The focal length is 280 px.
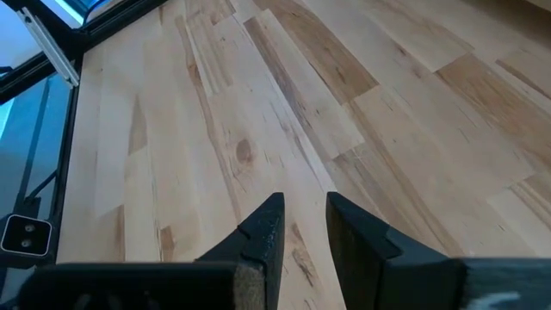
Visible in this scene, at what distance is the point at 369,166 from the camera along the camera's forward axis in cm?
23.9

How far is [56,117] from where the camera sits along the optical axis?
47.9 cm

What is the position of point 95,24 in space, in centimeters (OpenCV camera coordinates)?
(-38.6, -27.4, 57.8)

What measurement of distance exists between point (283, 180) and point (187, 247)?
111mm

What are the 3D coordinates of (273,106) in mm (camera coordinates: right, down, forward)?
(-8, -55, 313)

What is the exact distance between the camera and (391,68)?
0.281m

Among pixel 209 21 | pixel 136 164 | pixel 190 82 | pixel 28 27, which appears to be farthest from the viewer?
pixel 28 27

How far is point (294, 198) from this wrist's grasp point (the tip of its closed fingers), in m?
0.141

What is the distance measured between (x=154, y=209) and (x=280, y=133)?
0.159 metres

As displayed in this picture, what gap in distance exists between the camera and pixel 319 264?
214 millimetres

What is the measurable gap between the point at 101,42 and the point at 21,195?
37.4cm

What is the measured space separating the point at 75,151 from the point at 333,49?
0.391m

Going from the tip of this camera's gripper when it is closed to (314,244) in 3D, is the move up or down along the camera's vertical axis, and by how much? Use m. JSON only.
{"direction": "down", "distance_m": 0.053}

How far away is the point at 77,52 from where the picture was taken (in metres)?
0.564

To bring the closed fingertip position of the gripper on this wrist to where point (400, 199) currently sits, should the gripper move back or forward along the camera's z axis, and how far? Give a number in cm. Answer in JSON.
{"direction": "forward", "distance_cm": 10.7}

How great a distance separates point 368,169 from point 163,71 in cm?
35.2

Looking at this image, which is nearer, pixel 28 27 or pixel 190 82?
pixel 190 82

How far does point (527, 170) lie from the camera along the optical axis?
0.643ft

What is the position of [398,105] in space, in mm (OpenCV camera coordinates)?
(109, -46, 258)

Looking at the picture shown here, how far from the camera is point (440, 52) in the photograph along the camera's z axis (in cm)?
27.0

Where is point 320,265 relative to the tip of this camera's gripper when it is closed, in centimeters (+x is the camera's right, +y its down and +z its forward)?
(2.0, 6.6, 10.5)

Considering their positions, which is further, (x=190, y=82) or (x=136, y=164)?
(x=190, y=82)

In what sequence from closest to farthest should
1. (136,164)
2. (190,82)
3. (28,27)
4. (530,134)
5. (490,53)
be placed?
(530,134), (490,53), (136,164), (190,82), (28,27)

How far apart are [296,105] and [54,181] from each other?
353mm

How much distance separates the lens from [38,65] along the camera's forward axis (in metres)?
0.579

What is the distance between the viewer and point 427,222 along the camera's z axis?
0.202 meters

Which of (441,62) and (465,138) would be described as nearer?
(465,138)
